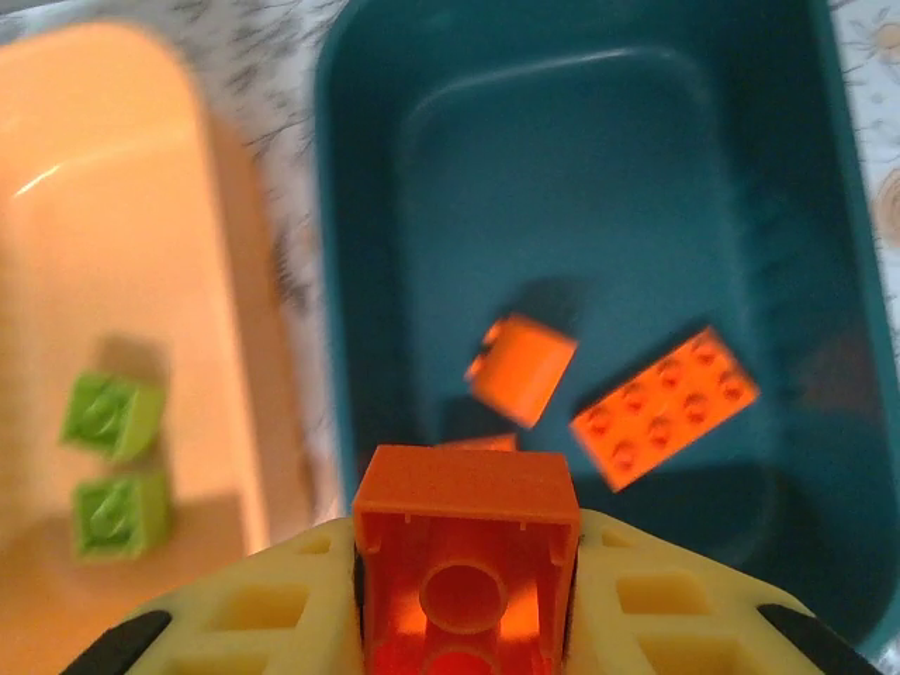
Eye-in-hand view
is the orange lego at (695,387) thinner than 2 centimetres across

no

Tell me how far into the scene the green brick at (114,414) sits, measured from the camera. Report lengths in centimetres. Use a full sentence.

The estimated depth of the green brick at (114,414) from the camera is 23.6 centimetres.

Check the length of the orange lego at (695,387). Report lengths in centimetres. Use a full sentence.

The estimate for the length of the orange lego at (695,387) is 6.5 centimetres.

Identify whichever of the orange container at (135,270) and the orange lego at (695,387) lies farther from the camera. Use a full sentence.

Of the orange container at (135,270) and the orange lego at (695,387), the more distant from the viewpoint is the orange container.

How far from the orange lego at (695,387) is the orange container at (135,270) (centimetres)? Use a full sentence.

The orange container at (135,270) and the orange lego at (695,387) are 25.6 centimetres apart.

